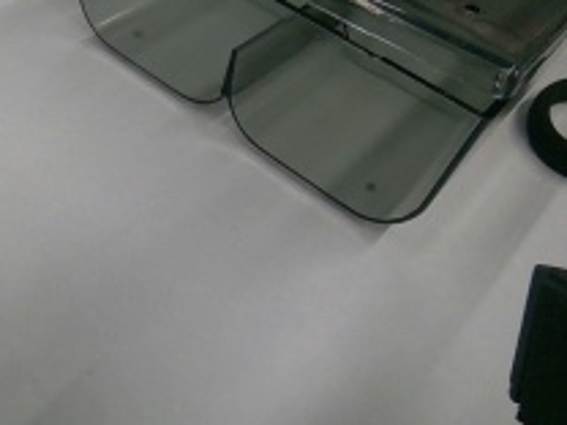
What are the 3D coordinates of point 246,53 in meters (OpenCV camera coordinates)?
(-0.010, -0.040, 0.153)

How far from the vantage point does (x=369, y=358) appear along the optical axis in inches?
5.51

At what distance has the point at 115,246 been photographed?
14.2 centimetres

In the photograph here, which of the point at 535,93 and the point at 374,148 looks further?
the point at 535,93

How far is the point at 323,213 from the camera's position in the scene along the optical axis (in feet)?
0.541

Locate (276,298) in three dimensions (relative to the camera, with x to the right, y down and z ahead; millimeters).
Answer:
(-2, 21, 144)

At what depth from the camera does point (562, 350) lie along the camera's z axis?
0.282 ft

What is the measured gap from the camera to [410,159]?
0.144 meters

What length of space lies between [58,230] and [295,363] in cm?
6.6

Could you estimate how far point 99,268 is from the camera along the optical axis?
137 mm

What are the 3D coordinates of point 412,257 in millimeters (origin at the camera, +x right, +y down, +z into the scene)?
(33, 12, 163)

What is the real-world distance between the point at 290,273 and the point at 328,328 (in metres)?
0.017

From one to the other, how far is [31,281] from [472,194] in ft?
0.411

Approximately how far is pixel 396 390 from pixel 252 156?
0.074 m

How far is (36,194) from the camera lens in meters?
0.146

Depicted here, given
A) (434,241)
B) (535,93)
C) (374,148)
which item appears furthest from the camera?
(535,93)

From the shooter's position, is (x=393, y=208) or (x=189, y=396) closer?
(x=189, y=396)

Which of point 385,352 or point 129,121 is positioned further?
point 129,121

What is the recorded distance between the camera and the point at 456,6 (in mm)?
240

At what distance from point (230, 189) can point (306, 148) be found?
23 millimetres

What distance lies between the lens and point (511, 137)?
8.03 inches

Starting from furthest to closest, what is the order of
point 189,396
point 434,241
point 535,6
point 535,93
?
point 535,6, point 535,93, point 434,241, point 189,396

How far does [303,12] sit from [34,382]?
0.100m
